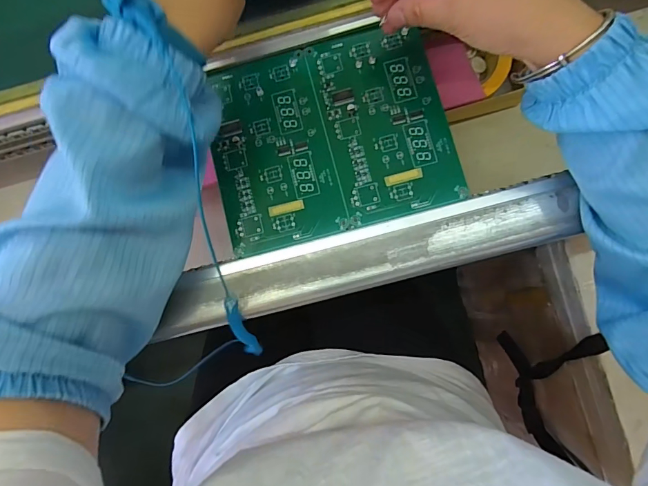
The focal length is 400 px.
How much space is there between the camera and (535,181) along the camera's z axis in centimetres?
34.5

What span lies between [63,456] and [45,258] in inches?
4.36

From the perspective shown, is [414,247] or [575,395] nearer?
[414,247]

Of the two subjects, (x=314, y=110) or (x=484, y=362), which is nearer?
(x=314, y=110)

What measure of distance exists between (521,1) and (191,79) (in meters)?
0.212

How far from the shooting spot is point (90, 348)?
26.2cm

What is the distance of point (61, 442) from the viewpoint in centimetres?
21.6

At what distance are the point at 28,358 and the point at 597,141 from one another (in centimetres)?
38.7

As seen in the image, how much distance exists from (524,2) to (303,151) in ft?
0.614

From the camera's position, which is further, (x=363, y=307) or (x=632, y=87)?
(x=363, y=307)

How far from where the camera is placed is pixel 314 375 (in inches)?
17.29

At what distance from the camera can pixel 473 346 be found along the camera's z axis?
105.5 centimetres

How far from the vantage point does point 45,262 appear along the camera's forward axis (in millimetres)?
232

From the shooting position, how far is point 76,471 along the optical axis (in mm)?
220

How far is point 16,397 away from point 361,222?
25.9 cm

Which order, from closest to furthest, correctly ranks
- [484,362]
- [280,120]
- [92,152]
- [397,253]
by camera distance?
[92,152], [397,253], [280,120], [484,362]

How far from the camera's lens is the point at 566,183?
1.080 ft

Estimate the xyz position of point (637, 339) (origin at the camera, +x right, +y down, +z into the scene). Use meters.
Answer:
(0.229, 0.071, 0.301)

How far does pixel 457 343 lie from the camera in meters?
1.064

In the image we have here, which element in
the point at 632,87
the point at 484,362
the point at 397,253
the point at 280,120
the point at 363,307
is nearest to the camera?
the point at 632,87

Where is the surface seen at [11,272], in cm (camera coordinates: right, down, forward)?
(-18.7, 1.7, 23.5)

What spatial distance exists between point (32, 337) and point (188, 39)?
20.0cm

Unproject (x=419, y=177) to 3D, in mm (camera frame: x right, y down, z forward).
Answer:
(81, -57, 346)
